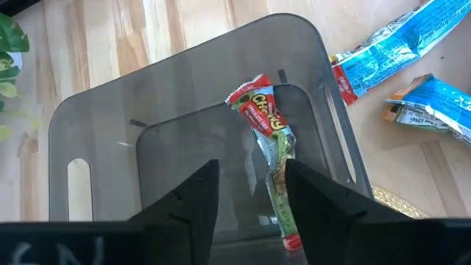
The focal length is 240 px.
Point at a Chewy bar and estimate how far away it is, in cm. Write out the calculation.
Location: (402, 40)
Edge pixels: (389, 23), (414, 61)
Size in the image = √((414 − 389)² + (61 − 23)²) = 45 px
True size ≈ 3.3 cm
Distance from the camera = focal length × true size / size in the image = 240 × 3.3 / 45 = 17.6 cm
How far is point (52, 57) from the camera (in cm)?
31.0
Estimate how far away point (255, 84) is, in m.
0.18
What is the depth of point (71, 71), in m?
0.29
